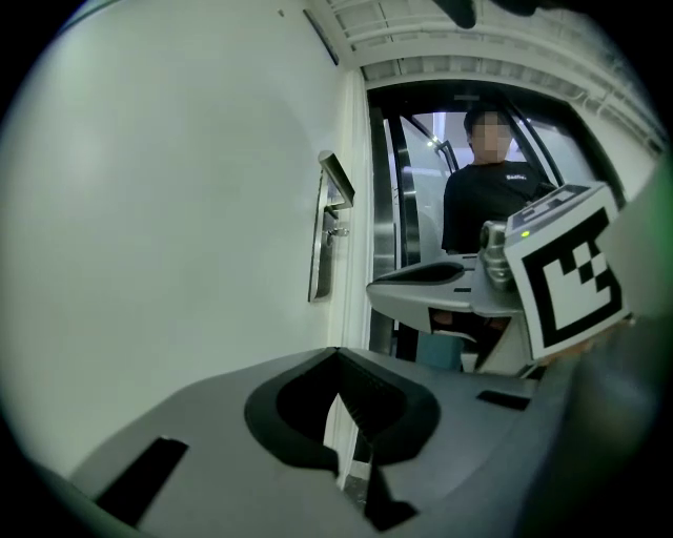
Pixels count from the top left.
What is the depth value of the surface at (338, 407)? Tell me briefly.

In camera coordinates, the surface at (338, 407) has a depth of 30.2 centimeters.

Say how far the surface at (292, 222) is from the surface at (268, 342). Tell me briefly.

Taking depth into account, the surface at (292, 222) and the surface at (268, 342) are 16.6 centimeters apart.

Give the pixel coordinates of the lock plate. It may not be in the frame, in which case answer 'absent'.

(321, 247)

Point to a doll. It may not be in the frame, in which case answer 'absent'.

absent

